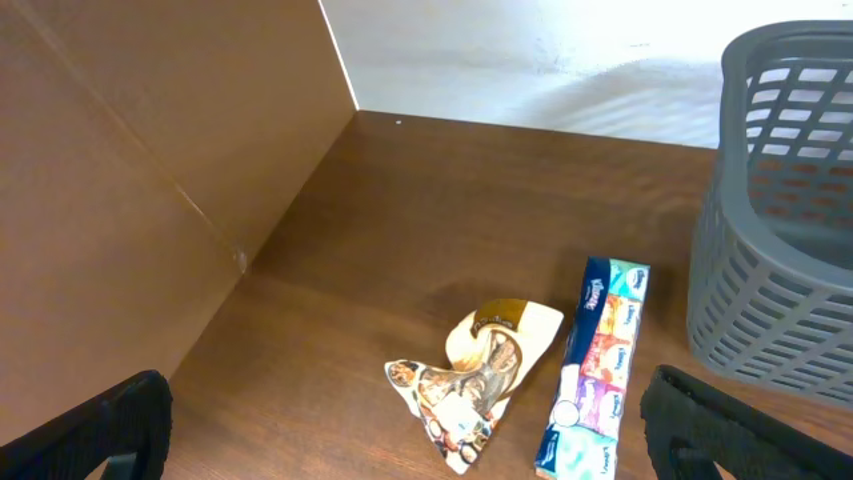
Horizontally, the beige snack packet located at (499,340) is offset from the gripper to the right.
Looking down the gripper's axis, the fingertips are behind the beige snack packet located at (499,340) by 14in.
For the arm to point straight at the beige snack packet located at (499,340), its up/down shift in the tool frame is 10in down.
